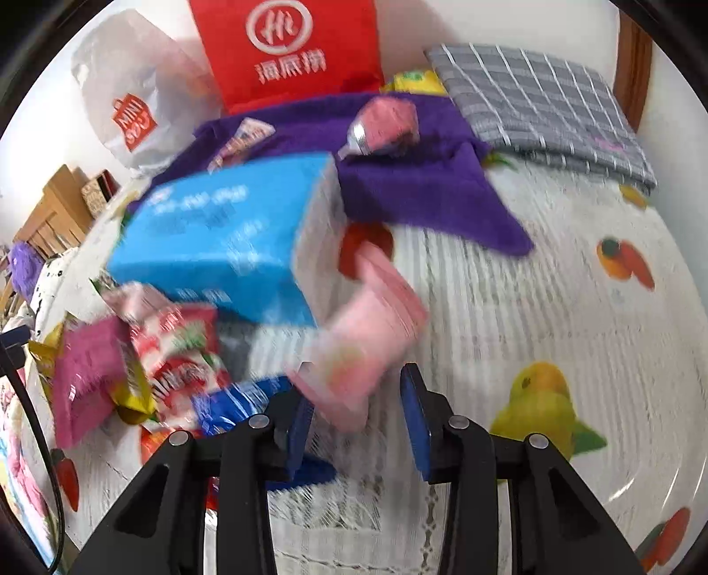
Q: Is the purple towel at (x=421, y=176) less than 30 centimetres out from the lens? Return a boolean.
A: True
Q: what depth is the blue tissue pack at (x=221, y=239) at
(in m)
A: 0.111
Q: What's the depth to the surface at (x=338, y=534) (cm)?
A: 8.8
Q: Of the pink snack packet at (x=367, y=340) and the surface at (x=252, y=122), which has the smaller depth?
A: pink snack packet at (x=367, y=340)
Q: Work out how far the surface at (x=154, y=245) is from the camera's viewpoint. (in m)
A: 0.119
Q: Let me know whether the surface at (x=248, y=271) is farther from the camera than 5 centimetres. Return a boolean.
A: True
